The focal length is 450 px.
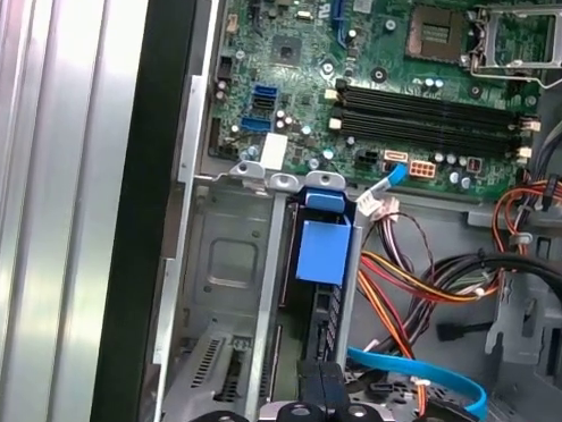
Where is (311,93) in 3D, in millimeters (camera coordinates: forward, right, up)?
(334, 23, 88)

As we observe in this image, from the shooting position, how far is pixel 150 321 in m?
0.181

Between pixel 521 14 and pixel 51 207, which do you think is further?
pixel 51 207

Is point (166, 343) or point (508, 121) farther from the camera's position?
point (508, 121)

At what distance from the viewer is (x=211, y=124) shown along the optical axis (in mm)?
335

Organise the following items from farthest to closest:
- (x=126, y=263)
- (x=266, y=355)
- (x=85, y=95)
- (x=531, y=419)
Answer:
(x=85, y=95), (x=531, y=419), (x=266, y=355), (x=126, y=263)

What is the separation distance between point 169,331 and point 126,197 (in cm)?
5.8

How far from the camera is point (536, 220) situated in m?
0.312

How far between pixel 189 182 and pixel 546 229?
25.3 centimetres

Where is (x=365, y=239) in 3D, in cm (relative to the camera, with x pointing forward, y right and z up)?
(34.4, 6.5, -2.2)

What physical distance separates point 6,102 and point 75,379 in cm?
22.4

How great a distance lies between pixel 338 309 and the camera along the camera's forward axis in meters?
0.206

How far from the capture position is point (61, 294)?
0.354 metres

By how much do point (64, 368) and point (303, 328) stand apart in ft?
0.816

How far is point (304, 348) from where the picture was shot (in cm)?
20.2

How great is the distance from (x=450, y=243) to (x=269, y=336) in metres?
0.204

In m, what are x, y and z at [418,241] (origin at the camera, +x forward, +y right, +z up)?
(0.348, 0.107, -0.023)

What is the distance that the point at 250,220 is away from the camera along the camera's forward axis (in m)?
0.349

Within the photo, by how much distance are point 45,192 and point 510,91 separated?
14.43 inches

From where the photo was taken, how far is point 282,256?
0.658ft

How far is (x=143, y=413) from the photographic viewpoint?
0.607 feet

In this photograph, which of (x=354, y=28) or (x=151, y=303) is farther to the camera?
(x=354, y=28)

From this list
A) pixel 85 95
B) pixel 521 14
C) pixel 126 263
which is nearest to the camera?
pixel 126 263
